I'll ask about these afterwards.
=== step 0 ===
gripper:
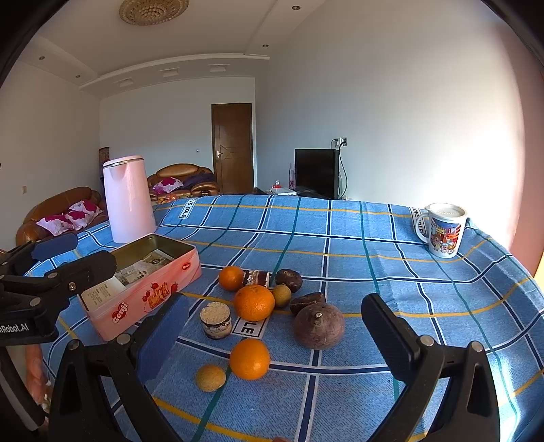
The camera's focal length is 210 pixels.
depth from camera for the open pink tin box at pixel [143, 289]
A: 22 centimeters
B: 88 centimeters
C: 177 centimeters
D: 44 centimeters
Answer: A
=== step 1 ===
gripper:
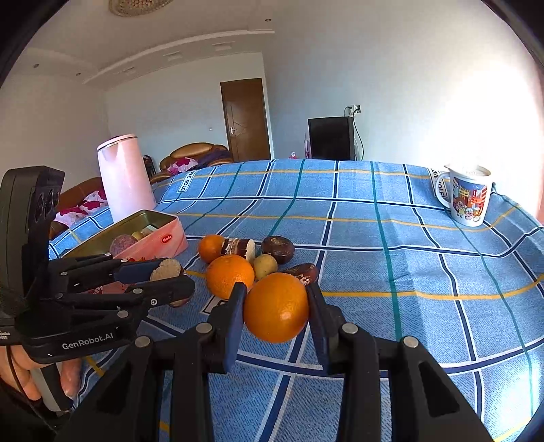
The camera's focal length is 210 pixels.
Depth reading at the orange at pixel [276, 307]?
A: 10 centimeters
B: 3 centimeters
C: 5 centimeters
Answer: A
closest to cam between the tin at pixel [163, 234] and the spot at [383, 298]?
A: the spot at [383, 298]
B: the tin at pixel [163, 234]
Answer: A
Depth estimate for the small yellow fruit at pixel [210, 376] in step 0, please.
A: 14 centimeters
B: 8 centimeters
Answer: A
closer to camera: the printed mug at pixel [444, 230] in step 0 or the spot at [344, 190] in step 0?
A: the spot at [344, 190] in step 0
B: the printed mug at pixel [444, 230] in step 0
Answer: B
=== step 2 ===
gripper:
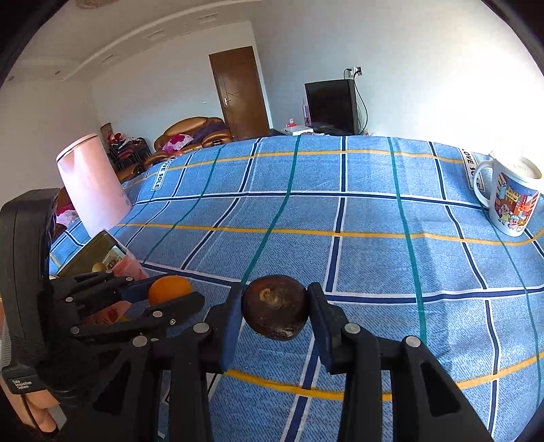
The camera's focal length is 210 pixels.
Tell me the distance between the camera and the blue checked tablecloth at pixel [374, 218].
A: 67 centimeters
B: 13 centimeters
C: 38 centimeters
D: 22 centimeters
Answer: D
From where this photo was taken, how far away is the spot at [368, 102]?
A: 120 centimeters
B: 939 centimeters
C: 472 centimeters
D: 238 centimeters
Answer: A
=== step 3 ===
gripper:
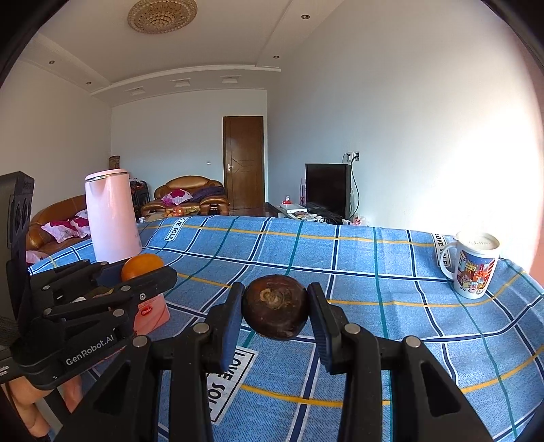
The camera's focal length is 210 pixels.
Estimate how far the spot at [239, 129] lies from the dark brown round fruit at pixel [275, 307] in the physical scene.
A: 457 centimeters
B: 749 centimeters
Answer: A
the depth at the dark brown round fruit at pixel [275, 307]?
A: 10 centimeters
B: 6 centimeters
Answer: A
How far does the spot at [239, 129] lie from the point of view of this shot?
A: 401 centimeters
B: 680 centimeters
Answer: A
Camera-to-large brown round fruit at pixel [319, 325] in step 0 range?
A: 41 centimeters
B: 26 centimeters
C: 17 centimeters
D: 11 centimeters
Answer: C
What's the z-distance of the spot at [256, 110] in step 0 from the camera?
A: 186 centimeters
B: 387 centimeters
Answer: B
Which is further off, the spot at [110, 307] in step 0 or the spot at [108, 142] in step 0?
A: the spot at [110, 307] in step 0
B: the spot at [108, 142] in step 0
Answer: B
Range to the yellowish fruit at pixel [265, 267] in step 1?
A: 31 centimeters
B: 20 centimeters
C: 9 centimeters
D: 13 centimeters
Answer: B
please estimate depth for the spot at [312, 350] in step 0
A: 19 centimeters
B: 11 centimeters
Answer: A
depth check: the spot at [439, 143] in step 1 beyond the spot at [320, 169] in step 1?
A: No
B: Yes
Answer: B
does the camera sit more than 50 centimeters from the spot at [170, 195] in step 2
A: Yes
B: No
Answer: B
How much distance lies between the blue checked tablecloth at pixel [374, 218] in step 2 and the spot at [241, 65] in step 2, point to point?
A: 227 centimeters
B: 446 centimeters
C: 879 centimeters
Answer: B
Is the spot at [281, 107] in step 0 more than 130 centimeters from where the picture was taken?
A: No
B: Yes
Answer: B
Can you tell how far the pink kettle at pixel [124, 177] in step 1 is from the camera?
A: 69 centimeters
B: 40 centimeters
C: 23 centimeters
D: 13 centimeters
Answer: B
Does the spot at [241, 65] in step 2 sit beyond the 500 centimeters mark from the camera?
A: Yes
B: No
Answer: B
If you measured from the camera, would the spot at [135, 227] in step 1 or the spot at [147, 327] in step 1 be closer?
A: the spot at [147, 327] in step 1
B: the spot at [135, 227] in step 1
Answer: A
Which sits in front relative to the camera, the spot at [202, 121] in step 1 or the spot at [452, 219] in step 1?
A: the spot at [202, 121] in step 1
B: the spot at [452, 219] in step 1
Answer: B
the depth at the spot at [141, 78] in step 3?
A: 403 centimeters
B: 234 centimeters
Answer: B
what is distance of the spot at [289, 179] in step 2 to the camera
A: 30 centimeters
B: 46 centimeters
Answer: A
